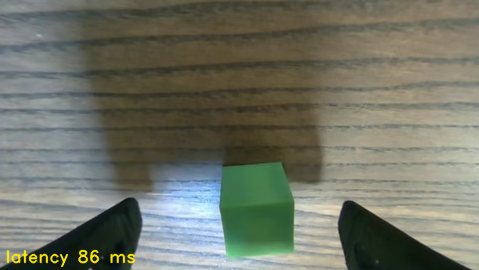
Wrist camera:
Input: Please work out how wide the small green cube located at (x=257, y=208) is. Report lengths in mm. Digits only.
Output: 27
